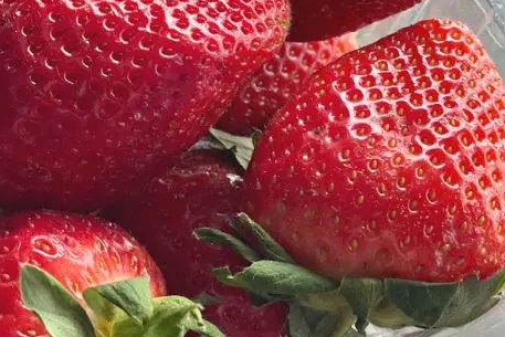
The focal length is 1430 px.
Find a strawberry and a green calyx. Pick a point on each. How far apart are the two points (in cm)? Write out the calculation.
Strawberry: at (388, 191), depth ≈ 19.6 cm
Green calyx: at (344, 299), depth ≈ 20.0 cm
Offset in the image plane ≈ 1.7 cm
Depth offset = 20.0 − 19.6 = 0.4 cm
Distance = √(offset in the image plane² + depth offset²) = √(1.7² + 0.4²) = 1.7 cm
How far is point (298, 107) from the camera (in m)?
0.21
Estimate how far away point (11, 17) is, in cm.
19.5
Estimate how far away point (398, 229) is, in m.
0.20
